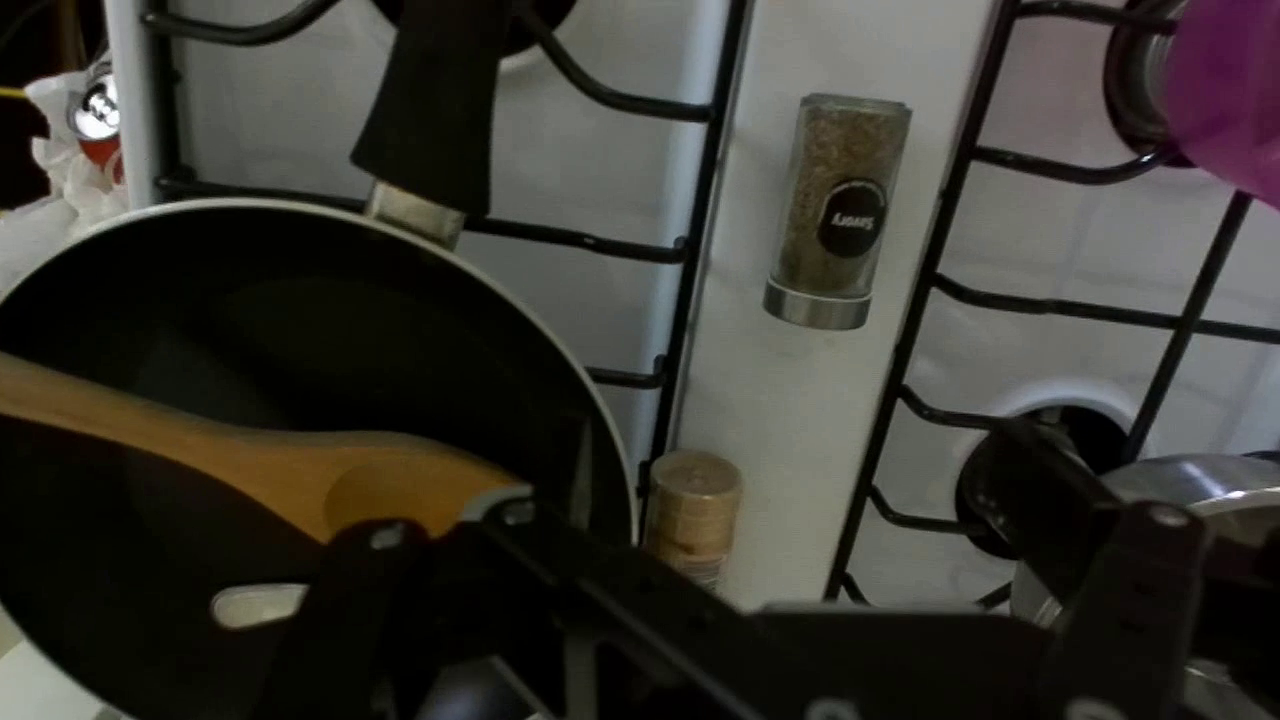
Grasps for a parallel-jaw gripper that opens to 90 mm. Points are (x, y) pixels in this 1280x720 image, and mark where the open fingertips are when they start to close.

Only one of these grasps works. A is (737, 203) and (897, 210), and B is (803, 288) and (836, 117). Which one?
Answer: A

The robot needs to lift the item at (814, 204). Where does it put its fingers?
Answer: [[727, 225], [904, 207]]

